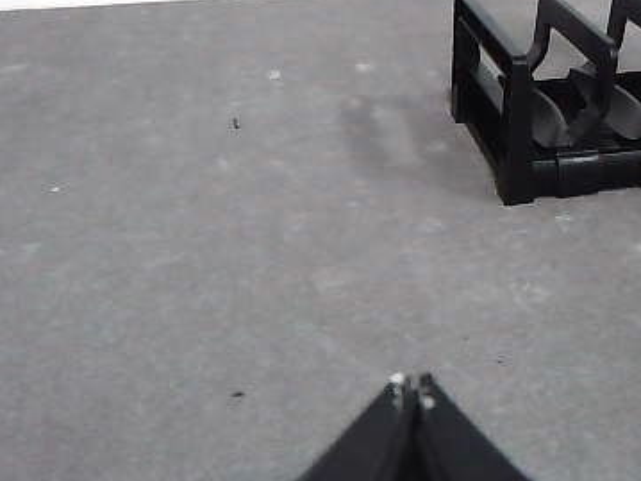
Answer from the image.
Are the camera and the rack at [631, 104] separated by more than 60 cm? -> no
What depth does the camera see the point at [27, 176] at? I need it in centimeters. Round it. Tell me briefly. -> About 47 cm.
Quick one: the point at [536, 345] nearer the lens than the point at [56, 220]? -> yes
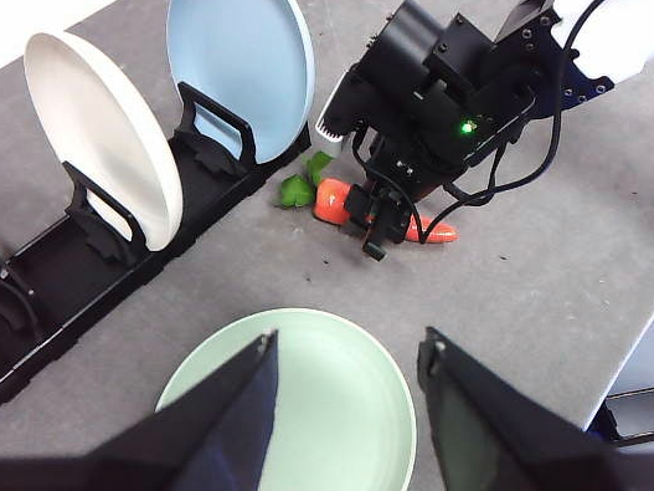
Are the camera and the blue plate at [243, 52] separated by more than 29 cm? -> yes
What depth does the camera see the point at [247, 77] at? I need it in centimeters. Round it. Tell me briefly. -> About 57 cm.
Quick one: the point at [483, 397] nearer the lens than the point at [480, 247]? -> yes
